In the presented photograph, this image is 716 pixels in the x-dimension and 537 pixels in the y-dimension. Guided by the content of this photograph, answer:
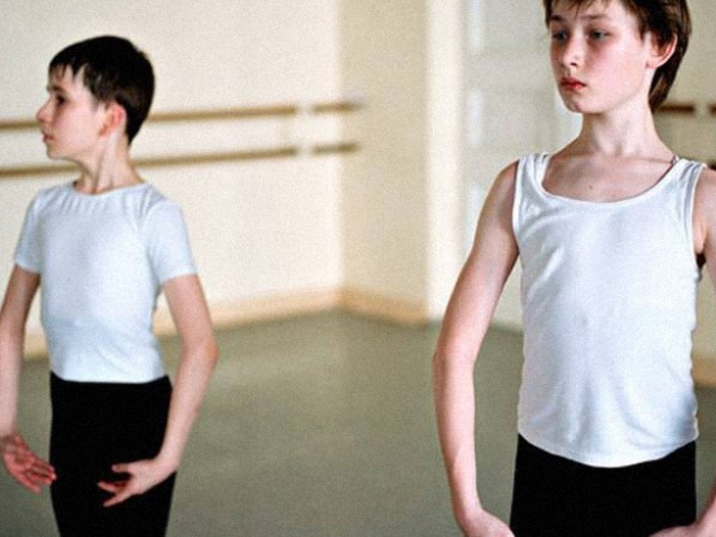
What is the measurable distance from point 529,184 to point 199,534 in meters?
2.34

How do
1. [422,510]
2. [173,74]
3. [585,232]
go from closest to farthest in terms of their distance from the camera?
1. [585,232]
2. [422,510]
3. [173,74]

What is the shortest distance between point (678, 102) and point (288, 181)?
2.12 metres

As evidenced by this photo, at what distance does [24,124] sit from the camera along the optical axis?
5.82 m

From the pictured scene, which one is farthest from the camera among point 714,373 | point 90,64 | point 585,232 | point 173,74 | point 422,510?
point 173,74

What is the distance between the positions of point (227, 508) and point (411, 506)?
50cm

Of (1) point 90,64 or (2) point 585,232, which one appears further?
(1) point 90,64

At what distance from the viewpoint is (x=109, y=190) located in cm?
242

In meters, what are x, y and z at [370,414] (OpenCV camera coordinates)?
(0.04, 0.49, 4.91)

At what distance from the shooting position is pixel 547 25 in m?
1.63

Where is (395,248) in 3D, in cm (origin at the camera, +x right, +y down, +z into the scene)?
(17, -9, 672)

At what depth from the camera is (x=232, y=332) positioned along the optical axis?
6.46 meters

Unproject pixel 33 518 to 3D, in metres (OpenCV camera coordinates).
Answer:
(-0.86, 0.66, 3.88)

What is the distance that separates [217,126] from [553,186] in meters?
5.02

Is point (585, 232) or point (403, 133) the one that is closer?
point (585, 232)

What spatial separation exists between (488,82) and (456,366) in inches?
194

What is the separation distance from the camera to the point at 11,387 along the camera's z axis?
2.37 metres

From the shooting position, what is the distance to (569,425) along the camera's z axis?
1569mm

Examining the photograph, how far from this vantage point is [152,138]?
6.29 metres

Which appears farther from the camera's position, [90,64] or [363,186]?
[363,186]

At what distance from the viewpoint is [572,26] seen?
156 centimetres

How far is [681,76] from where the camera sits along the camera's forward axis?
5330 mm

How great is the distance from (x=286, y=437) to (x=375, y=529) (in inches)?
39.1
